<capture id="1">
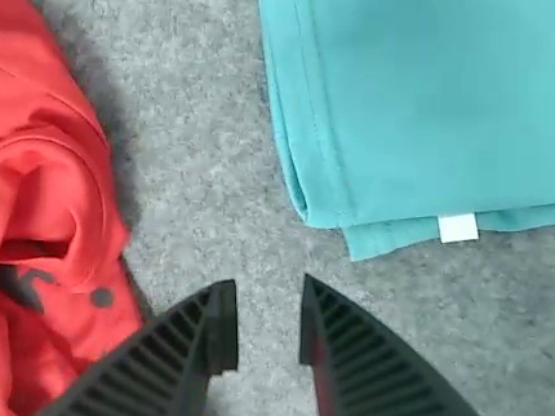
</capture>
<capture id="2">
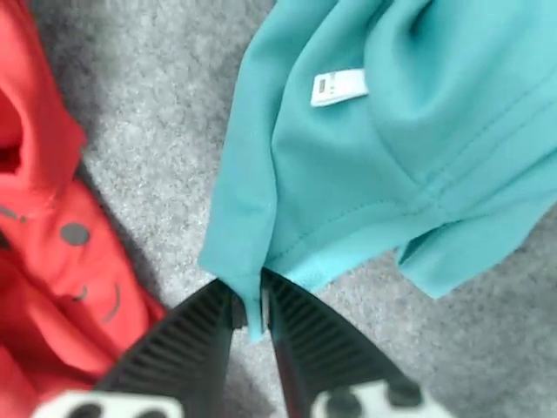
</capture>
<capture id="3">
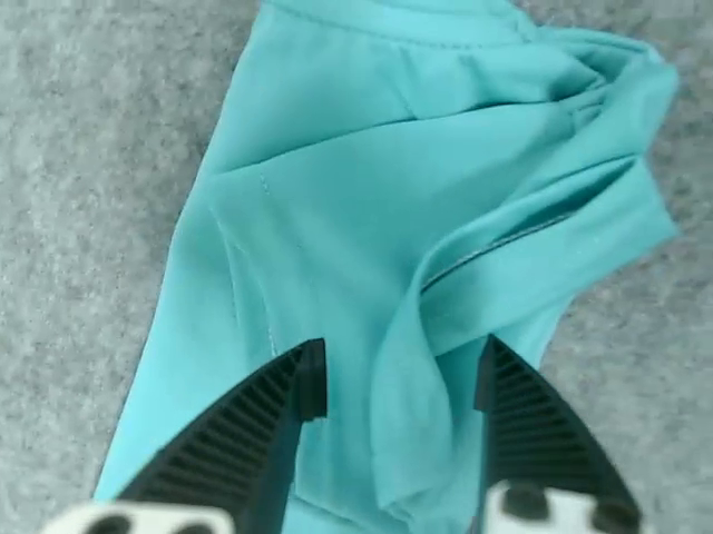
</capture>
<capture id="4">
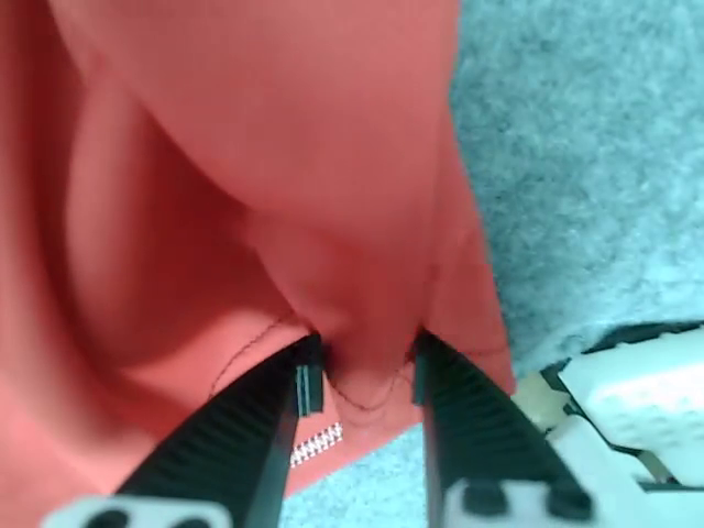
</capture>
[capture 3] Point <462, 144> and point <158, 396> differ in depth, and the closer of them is point <462, 144>.
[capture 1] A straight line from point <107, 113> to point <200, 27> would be five centimetres long.
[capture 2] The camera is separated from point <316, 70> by thirteen centimetres.
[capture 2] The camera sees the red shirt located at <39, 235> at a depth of fourteen centimetres.
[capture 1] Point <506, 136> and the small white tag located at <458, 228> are four centimetres apart.
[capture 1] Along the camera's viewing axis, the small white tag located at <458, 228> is twenty-two centimetres out.
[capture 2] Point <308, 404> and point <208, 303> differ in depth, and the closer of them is point <308, 404>.
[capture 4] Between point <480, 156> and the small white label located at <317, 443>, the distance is ten centimetres.
